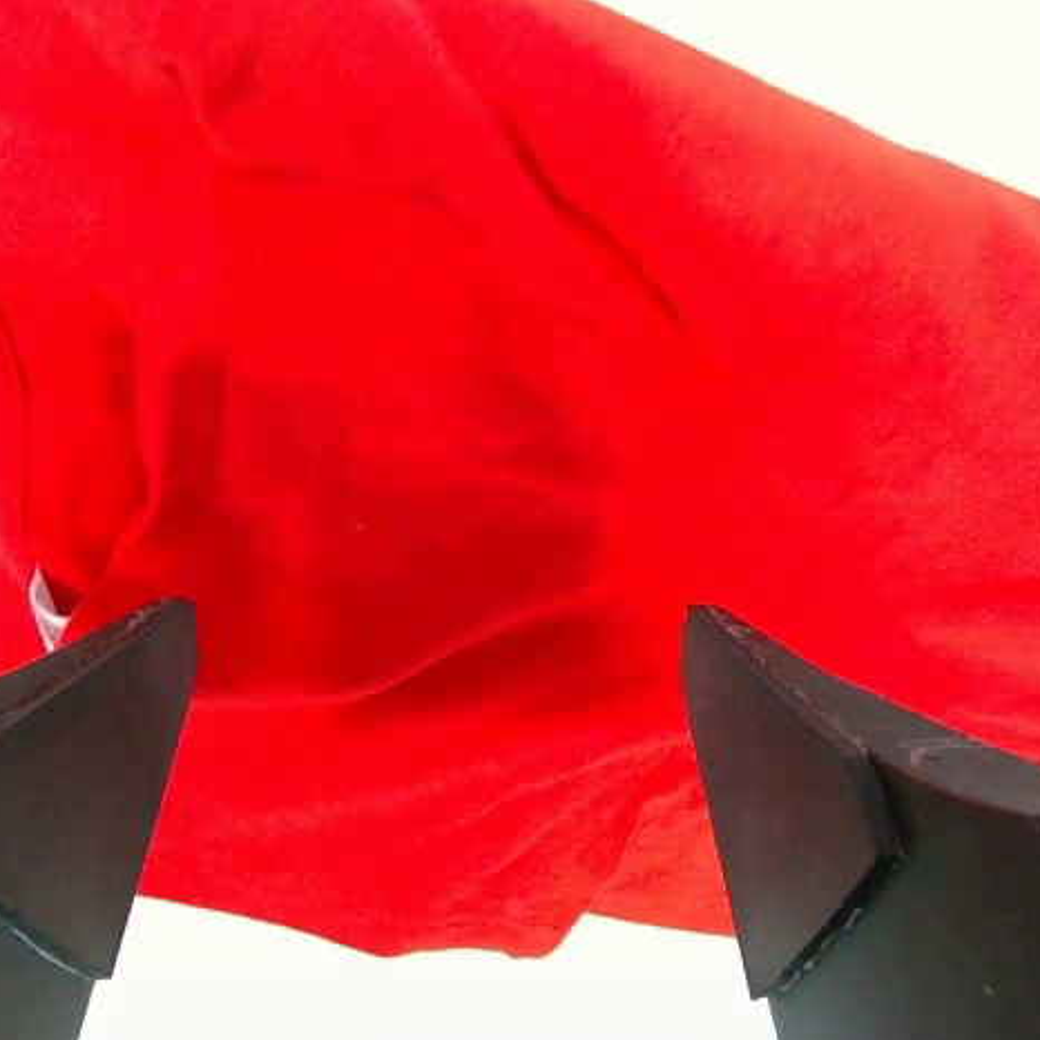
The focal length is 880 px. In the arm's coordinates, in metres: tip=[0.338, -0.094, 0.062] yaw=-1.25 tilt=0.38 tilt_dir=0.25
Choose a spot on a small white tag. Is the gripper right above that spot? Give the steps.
Small white tag: at (45, 608)
Going straight down, the gripper lands at: (435, 541)
Error right in the image ≈ -0.076 m
Error up in the image ≈ -0.009 m
Image right, in the arm's axes = (cos(yaw), sin(yaw)) = (cos(-1.25), sin(-1.25)) = (0.315, -0.949)
Image up, in the arm's axes = (-sin(yaw), cos(yaw)) = (0.949, 0.315)
Move = error right · image right + error up · image up = -0.076 · (0.315, -0.949) + (-0.009) · (0.949, 0.315) = (-0.032, 0.069) m
New position = tip + move = (0.338, -0.094) + (-0.032, 0.069) = (0.306, -0.025) m
Distance to move = √((-0.032)² + 0.069²) = 0.076 m
Lined up (within 0.02 m)? 0.076 ≥ 0.02, so no
